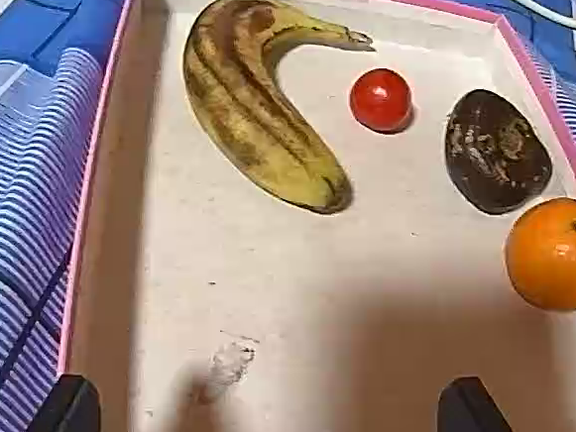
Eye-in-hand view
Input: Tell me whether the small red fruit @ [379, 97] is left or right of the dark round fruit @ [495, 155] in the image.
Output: Left.
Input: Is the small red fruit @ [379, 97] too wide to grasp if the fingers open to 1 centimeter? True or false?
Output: True.
